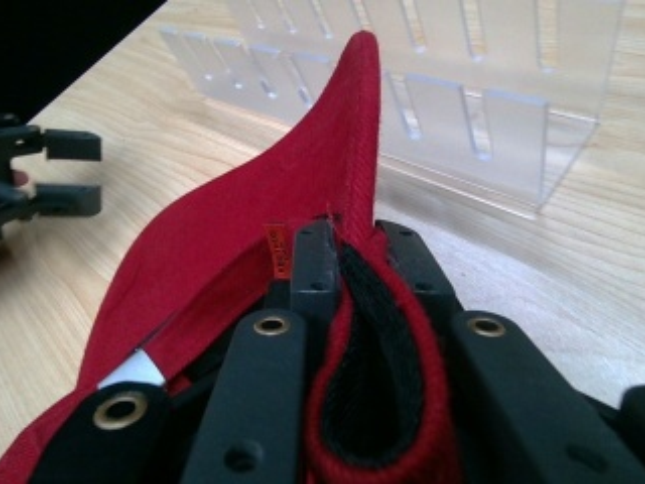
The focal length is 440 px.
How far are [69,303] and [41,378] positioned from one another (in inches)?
1.99

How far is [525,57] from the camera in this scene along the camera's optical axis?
0.745 feet

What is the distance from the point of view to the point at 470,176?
0.747 ft

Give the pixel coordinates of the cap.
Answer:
(224, 243)

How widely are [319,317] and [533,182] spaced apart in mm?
159

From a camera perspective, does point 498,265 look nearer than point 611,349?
No

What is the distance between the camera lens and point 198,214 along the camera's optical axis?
25.6 cm

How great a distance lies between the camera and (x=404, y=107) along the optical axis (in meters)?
0.22

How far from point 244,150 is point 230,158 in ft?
0.04

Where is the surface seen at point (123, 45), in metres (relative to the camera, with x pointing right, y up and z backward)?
(-0.228, 0.227, -0.499)

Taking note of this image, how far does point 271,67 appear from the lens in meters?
0.27

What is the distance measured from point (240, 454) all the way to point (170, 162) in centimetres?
32.3

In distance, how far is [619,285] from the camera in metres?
0.18

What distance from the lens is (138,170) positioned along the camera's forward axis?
0.35 metres

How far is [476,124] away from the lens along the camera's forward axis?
0.653 ft

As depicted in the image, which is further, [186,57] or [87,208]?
[186,57]

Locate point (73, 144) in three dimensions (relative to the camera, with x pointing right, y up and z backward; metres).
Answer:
(-0.184, 0.072, -0.320)

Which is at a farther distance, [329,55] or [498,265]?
[329,55]
